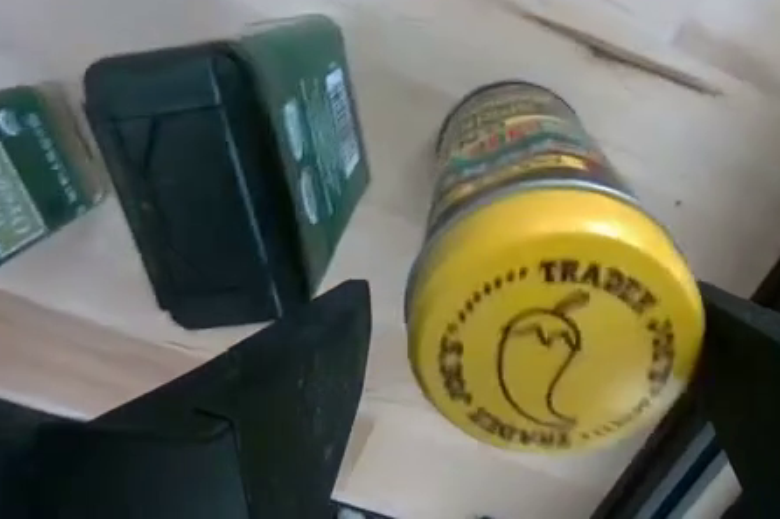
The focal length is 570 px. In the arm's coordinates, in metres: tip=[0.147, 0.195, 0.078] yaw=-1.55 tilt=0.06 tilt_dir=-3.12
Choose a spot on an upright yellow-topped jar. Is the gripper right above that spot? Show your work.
Upright yellow-topped jar: at (555, 318)
Where the gripper would land: (530, 302)
Error right in the picture ≈ 0.001 m
Error up in the picture ≈ 0.010 m, after correcting for the viewing angle (in raw pixels, the point is below the landing spot)
Picture right, in the arm's axes = (cos(yaw), sin(yaw)) = (cos(-1.55), sin(-1.55)) = (0.021, -1.000)
Picture up, in the arm's axes = (-sin(yaw), cos(yaw)) = (1.000, 0.021)
Move = error right × picture right + error up × picture up = 0.001 × (0.021, -1.000) + 0.010 × (1.000, 0.021) = (0.010, -0.001) m
Goal = tip + move = (0.147, 0.195) + (0.010, -0.001) = (0.157, 0.194) m
Length of the move = √(0.010² + (-0.001)²) = 0.010 m
Lined up (within 0.02 m)? 0.010 < 0.02, so yes
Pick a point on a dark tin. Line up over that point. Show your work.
Dark tin: at (228, 170)
Where the gripper would land: (530, 302)
Error right in the picture ≈ -0.058 m
Error up in the picture ≈ 0.024 m
Picture right, in the arm's axes = (cos(yaw), sin(yaw)) = (cos(-1.55), sin(-1.55)) = (0.021, -1.000)
Picture up, in the arm's axes = (-sin(yaw), cos(yaw)) = (1.000, 0.021)
Move = error right × picture right + error up × picture up = -0.058 × (0.021, -1.000) + 0.024 × (1.000, 0.021) = (0.023, 0.059) m
Goal = tip + move = (0.147, 0.195) + (0.023, 0.059) = (0.170, 0.254) m
Length of the move = √(0.023² + 0.059²) = 0.063 m
Lined up to begin with (within 0.02 m)? 0.063 ≥ 0.02, so no
